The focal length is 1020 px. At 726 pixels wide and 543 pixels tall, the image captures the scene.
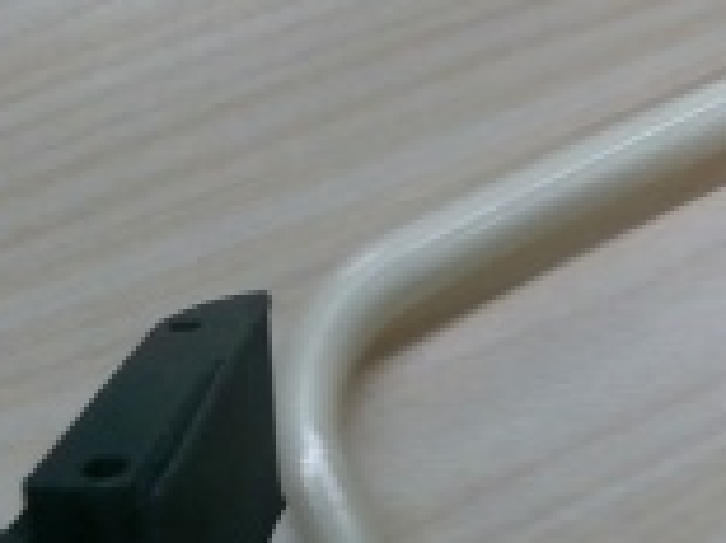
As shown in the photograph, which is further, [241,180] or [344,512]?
[241,180]

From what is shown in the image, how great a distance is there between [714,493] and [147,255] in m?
0.093

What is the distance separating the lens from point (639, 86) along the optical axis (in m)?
0.175

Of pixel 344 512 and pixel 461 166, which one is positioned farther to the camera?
pixel 461 166

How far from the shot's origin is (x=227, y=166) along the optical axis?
0.551 feet

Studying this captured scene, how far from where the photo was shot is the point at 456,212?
0.164 metres

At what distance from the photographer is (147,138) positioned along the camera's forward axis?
0.170 m

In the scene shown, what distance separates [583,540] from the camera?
0.142 metres

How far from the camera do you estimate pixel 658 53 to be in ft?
0.582

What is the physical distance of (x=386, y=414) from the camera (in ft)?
0.493

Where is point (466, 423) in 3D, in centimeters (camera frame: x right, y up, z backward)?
(1.6, -2.3, -15.0)

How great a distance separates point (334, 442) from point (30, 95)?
0.079 meters

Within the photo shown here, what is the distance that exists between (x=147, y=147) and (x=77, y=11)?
1.21 inches

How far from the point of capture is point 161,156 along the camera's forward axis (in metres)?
0.169

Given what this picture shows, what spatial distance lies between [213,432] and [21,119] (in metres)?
0.108

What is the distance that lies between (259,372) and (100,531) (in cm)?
2.7

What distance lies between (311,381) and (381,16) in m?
0.070

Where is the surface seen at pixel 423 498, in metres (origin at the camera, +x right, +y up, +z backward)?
(0.009, -0.033, -0.145)

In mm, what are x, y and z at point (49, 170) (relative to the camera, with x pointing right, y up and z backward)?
(-49, 16, -168)

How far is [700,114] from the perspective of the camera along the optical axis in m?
0.171
